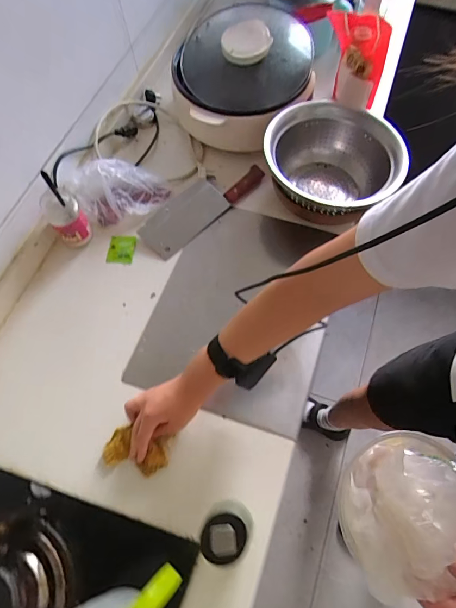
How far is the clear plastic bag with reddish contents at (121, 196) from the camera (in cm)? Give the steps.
Opposite edges: (72, 192), (170, 192)
Actual size ≈ 18.5 cm
Size in pixels = 170 − 72 = 98 px
Focal length ≈ 370 px
Distance = focal length × actual size ÷ size in pixels = 370 × 18.5 ÷ 98 = 69.8 cm
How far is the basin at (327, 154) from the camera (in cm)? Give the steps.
Opposite edges: (265, 162), (409, 162)
Actual size ≈ 26.5 cm
Size in pixels = 409 − 265 = 144 px
Distance = focal length × actual size ÷ size in pixels = 370 × 26.5 ÷ 144 = 68.1 cm
